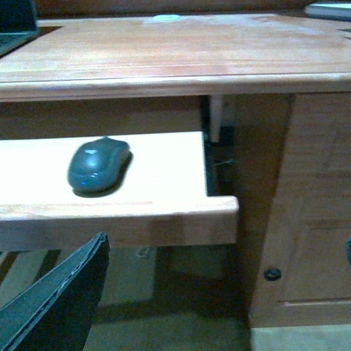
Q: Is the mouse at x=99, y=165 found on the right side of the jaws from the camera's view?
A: No.
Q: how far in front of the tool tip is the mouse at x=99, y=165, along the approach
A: 19 cm.
